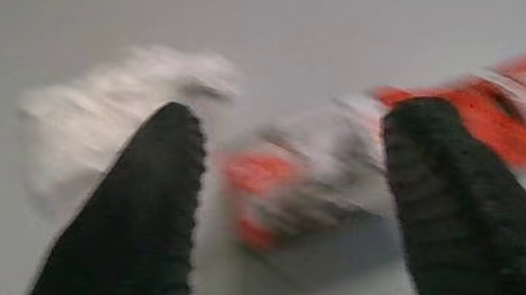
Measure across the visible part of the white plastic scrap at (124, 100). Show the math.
True span: about 9.5 cm
Opposite edges: (27, 168), (192, 54)
Apparent span = sqrt((192 - 27)^2 + (168 - 54)^2) = 201 px
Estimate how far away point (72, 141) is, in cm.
21.9
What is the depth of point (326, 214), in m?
0.179
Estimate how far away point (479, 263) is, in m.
0.062
